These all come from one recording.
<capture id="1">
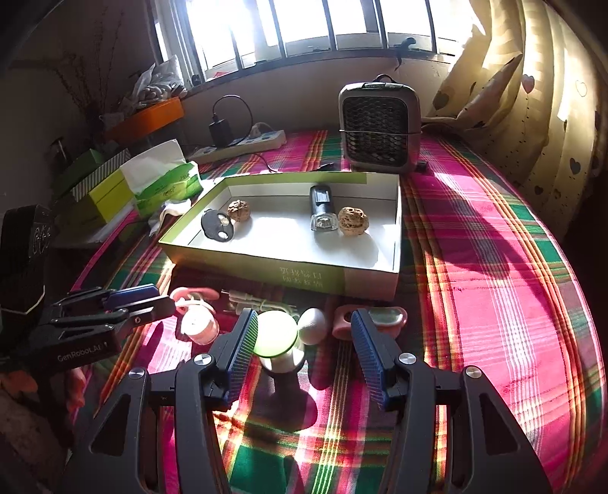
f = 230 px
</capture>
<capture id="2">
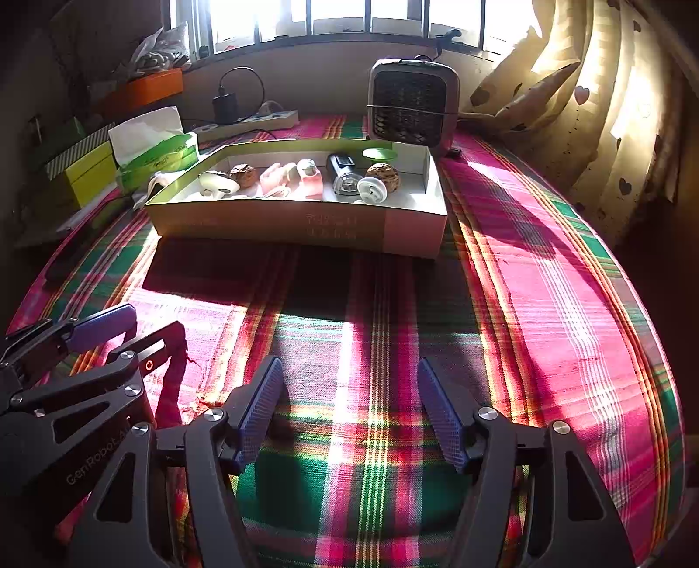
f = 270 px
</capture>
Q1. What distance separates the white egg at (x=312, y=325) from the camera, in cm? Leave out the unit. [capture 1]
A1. 14.5

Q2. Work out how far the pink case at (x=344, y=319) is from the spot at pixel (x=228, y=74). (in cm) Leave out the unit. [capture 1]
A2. 73.5

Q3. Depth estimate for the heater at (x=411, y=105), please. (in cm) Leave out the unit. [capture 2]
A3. 26.3

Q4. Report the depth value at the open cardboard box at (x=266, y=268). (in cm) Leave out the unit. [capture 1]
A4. 18.6

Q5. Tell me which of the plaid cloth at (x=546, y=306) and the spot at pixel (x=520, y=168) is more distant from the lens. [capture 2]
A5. spot at pixel (x=520, y=168)

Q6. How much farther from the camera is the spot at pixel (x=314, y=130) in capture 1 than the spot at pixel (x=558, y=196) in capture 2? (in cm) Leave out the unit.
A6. 28.5

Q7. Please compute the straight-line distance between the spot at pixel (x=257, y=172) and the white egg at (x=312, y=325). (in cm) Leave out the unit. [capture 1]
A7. 32.4

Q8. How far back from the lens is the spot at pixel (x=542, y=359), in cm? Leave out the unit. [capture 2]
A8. 12.1

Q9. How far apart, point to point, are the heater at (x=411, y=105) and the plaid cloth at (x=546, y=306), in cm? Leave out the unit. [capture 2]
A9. 27.1

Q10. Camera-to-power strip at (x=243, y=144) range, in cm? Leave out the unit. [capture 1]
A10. 48.3

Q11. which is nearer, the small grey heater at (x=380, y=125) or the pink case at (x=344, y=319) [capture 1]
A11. pink case

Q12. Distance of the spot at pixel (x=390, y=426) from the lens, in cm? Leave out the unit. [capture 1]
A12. 10.5

